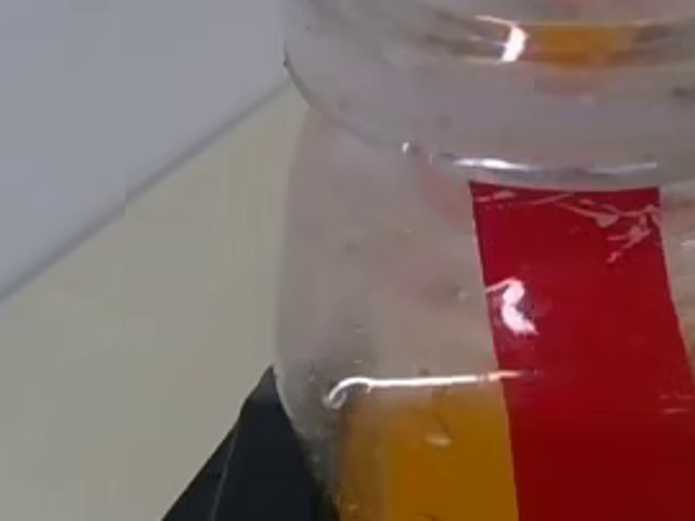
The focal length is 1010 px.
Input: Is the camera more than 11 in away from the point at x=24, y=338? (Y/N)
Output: Y
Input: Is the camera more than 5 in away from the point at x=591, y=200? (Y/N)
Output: N
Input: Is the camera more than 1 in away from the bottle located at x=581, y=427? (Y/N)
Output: Y
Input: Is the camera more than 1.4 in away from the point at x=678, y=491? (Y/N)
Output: Y
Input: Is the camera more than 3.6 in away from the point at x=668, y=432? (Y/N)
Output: N
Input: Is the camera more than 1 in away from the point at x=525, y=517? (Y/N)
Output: Y
